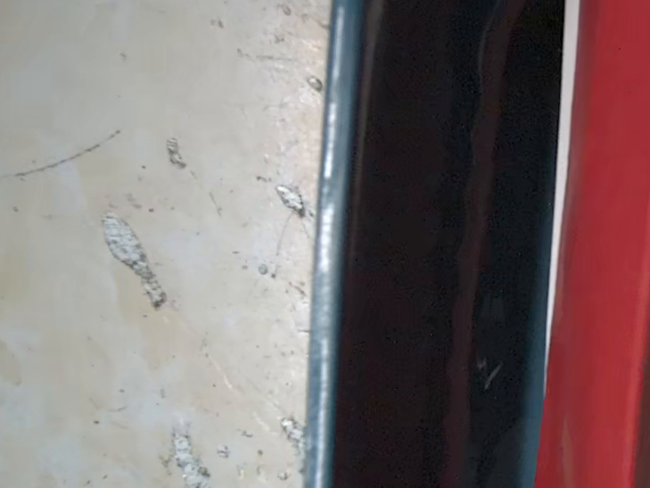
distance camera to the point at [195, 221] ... 20 centimetres
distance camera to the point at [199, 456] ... 21 centimetres
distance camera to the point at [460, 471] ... 18 centimetres
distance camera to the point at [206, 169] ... 20 centimetres
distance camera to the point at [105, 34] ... 20 centimetres
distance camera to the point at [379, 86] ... 11 centimetres
